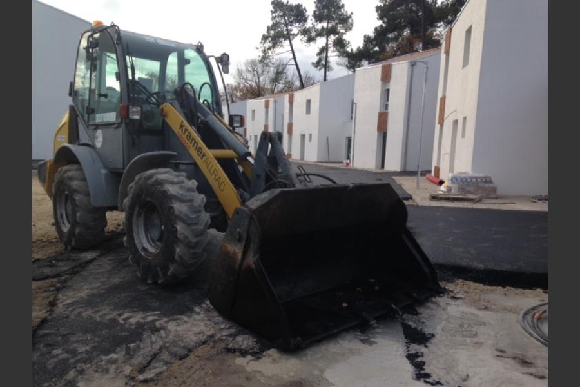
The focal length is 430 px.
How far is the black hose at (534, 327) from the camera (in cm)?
388.7
